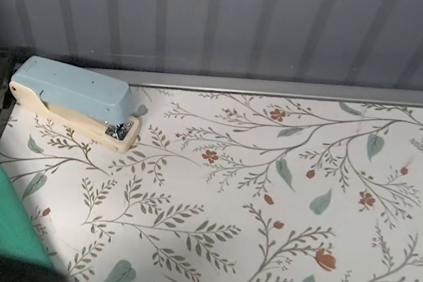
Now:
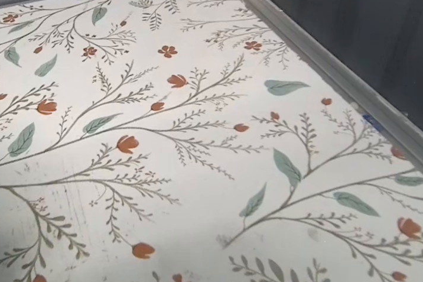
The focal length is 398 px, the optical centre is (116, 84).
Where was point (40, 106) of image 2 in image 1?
[318, 256]
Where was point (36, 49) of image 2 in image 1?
[309, 173]
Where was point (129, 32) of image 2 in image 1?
[411, 187]
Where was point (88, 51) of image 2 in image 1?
[365, 198]
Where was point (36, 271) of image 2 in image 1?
out of view
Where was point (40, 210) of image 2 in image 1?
out of view
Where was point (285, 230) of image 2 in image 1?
out of view
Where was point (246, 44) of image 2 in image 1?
out of view
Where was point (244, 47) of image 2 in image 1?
out of view
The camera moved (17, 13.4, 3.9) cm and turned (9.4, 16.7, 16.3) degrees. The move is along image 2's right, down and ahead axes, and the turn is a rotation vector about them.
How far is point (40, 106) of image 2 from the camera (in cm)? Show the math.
In image 1: (318, 256)
Lens distortion: small, but non-square pixels can throw off triangulation
Depth by eye ≈ 31.3 cm
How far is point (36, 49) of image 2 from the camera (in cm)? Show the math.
In image 1: (309, 173)
Lens distortion: small, but non-square pixels can throw off triangulation
Depth by eye ≈ 37.2 cm
